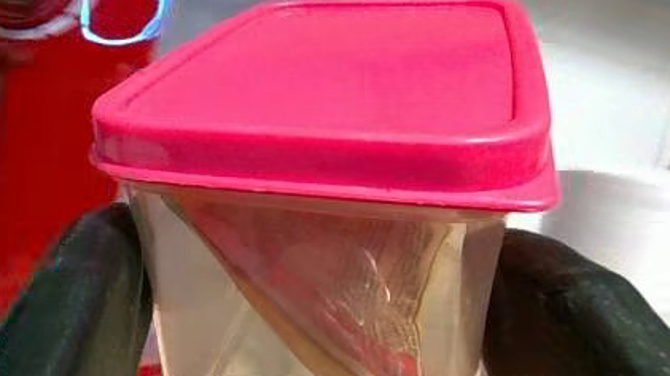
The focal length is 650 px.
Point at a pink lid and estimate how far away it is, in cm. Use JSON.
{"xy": [401, 101], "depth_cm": 8.5}
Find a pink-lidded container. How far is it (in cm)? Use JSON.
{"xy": [323, 160], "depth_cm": 7.7}
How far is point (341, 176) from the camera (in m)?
0.077
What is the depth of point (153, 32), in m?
0.311
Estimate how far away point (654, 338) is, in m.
0.064
